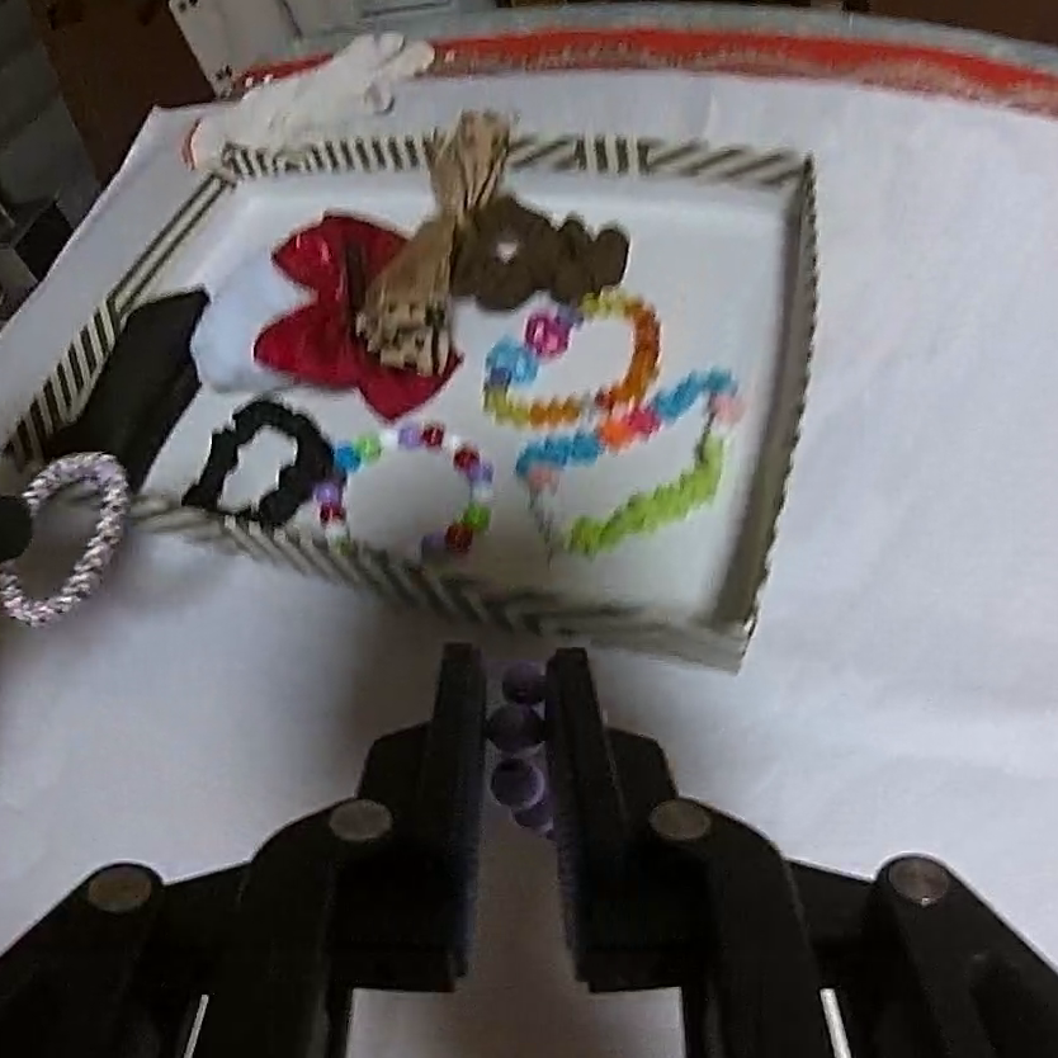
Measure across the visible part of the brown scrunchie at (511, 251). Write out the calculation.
Actual size ≈ 6.8 cm
Edges: (458, 241), (613, 286)
Size in the image = √((613 - 458)² + (286 - 241)²) = 161 px
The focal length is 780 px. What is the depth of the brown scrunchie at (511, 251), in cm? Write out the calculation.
Distance from the camera = focal length × actual size / size in the image = 780 × 6.8 / 161 = 32.9 cm
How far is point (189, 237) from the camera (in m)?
0.401
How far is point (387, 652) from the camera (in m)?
0.254
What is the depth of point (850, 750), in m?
0.204
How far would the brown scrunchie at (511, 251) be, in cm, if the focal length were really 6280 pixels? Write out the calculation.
Distance from the camera = focal length × actual size / size in the image = 6280 × 6.8 / 161 = 265.2 cm
